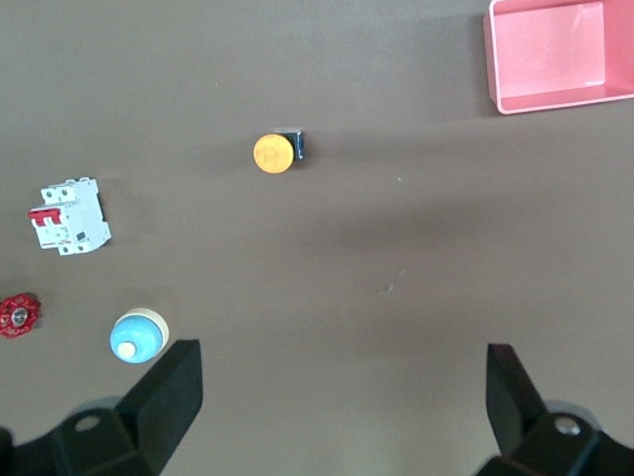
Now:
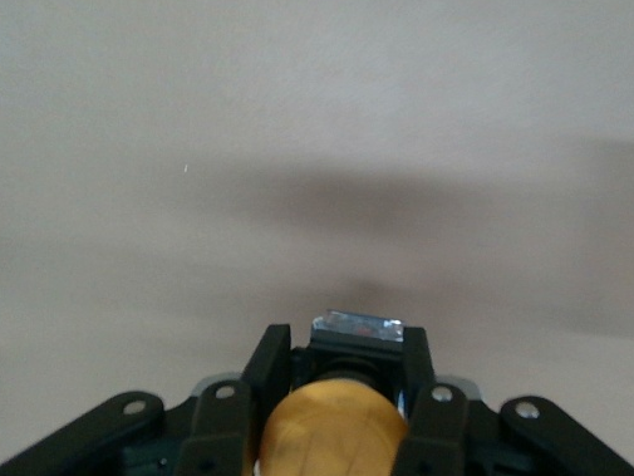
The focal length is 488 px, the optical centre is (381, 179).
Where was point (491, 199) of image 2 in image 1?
[364, 66]
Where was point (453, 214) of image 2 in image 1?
[348, 78]
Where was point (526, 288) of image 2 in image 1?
[393, 106]
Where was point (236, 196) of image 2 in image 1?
[243, 94]
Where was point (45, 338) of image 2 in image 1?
[173, 184]
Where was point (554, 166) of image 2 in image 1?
[391, 43]
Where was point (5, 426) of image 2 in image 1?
[166, 230]
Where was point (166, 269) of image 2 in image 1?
[219, 137]
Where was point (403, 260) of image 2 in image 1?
[330, 106]
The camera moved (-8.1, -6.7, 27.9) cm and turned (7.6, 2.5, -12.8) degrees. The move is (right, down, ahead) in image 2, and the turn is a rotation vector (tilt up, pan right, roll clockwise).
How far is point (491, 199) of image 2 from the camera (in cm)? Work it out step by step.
In image 1: (364, 66)
Lens distortion: small
With the camera's turn undone = (364, 66) rotated by (-7.6, -2.5, 12.8) degrees = (361, 129)
Parallax in x = 361 - 491 = -130 px
Pixels from centre = 361 - 381 = -20 px
Depth = (focal length · move right - pixels from centre · move ahead) / parallax = (488 · (-8.1) - (-20) · 27.9) / (-130) = (-3952.8 - (-558)) / (-130) = -3394.8 / (-130) = 26.1 cm
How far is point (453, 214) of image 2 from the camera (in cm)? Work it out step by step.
In image 1: (348, 78)
Lens distortion: small
With the camera's turn undone = (348, 78) rotated by (-7.6, -2.5, 12.8) degrees = (343, 136)
Parallax in x = 343 - 453 = -110 px
Pixels from centre = 343 - 381 = -38 px
Depth = (focal length · move right - pixels from centre · move ahead) / parallax = (488 · (-8.1) - (-38) · 27.9) / (-110) = (-3952.8 - (-1060.2)) / (-110) = -2892.6 / (-110) = 26.3 cm
